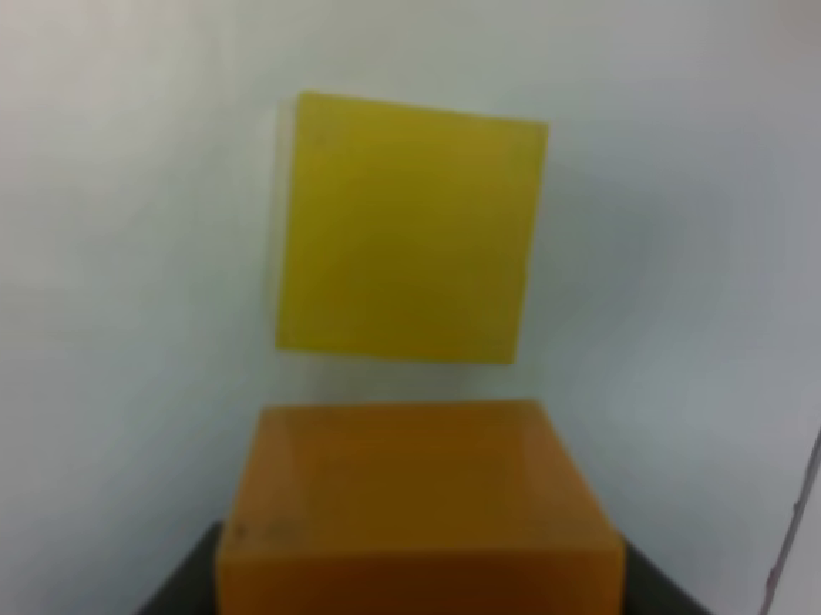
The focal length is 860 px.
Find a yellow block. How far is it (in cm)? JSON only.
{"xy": [414, 200], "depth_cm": 13.6}
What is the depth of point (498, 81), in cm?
17.2
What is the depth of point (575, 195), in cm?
18.0
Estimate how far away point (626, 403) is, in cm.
19.2
